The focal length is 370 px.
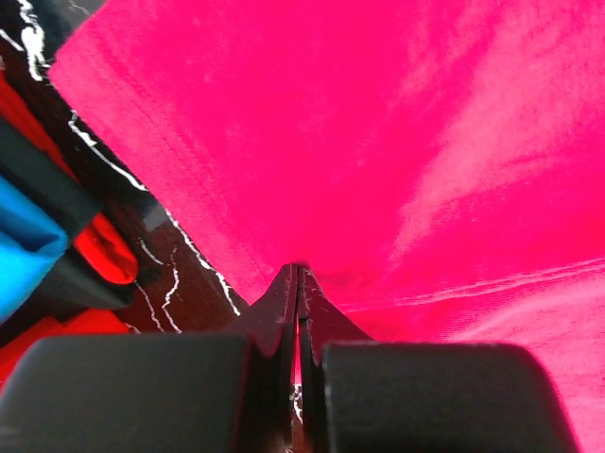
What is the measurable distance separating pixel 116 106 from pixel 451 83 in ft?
0.395

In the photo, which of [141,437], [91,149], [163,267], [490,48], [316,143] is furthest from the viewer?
[163,267]

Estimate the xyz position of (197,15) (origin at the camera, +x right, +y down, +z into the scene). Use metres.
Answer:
(-0.035, -0.071, 0.120)

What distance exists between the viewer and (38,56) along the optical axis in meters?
0.151

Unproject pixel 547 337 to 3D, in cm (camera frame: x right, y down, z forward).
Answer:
(9.0, 4.0, 13.5)

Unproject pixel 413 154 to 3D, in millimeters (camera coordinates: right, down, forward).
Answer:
(35, -25, 119)

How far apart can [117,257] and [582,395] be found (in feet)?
0.693

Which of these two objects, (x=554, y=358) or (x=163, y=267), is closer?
(x=554, y=358)

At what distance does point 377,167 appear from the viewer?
124 millimetres

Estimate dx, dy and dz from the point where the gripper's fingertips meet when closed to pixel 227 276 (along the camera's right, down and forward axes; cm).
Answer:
(-3.3, 0.2, 1.9)

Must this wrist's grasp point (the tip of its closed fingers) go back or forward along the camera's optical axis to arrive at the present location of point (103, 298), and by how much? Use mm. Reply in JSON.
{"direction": "forward", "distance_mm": 36}

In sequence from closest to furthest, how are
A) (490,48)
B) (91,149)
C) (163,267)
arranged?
(490,48) → (91,149) → (163,267)

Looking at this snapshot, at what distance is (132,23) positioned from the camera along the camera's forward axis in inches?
4.97

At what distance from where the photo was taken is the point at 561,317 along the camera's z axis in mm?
129

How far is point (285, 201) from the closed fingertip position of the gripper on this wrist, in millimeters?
32

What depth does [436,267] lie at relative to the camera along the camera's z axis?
0.442 ft

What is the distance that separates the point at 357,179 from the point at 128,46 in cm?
9.4

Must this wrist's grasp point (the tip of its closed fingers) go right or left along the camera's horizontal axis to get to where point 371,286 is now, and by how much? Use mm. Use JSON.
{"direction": "right", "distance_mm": 28}

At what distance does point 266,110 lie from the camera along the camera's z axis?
0.128 metres

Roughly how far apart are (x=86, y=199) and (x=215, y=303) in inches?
3.04

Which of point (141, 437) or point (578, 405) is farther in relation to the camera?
point (578, 405)

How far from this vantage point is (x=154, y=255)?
7.34 inches

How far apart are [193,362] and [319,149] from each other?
0.344ft

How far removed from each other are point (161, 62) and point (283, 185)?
0.062m

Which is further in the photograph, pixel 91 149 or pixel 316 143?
pixel 91 149

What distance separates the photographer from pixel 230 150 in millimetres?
140

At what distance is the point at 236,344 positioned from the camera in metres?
0.034
